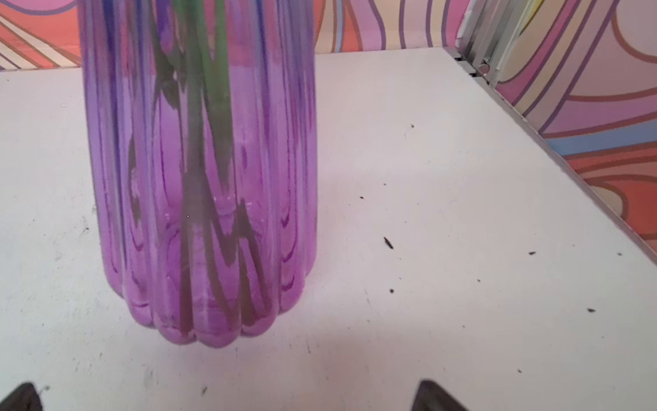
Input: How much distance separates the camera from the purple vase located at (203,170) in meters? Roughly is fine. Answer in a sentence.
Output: It's roughly 0.12 m from the lens.
